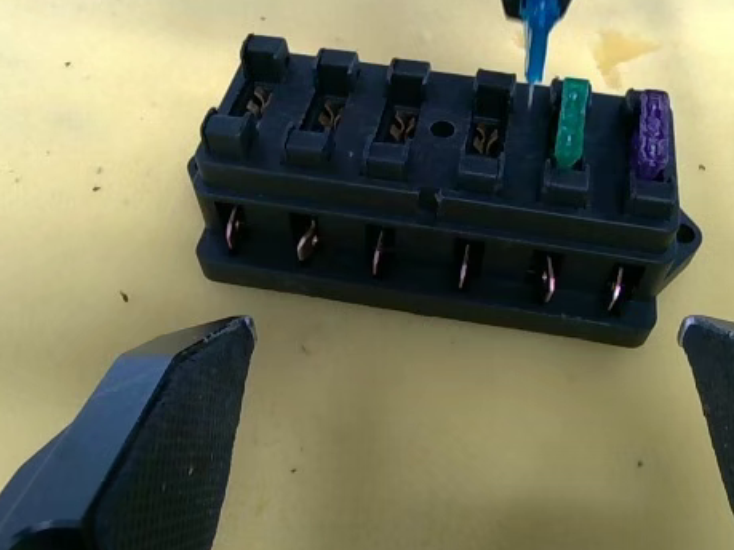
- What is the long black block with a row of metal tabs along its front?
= It is a fuse box for blade fuses.
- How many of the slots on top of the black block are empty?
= Four of the slots are empty.
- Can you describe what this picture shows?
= A black fuse box holding a green fuse and a purple fuse sits on a yellowish surface, with a pointed blue object at the top and two dark gripper fingers in the foreground.
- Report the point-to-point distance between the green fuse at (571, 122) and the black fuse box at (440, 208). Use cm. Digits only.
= 3.0
